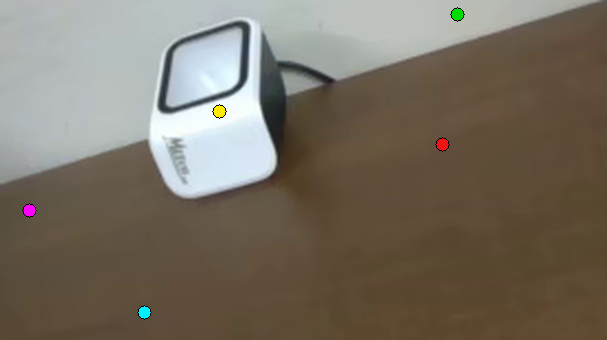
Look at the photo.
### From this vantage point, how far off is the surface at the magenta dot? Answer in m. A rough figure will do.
0.64 metres

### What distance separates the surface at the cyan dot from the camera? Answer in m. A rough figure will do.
0.45 metres

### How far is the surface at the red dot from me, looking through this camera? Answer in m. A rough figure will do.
0.48 metres

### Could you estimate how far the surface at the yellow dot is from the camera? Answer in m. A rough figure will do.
0.51 metres

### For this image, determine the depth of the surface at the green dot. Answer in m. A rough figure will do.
0.60 metres

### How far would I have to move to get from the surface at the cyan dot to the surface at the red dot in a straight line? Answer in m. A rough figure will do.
0.22 metres

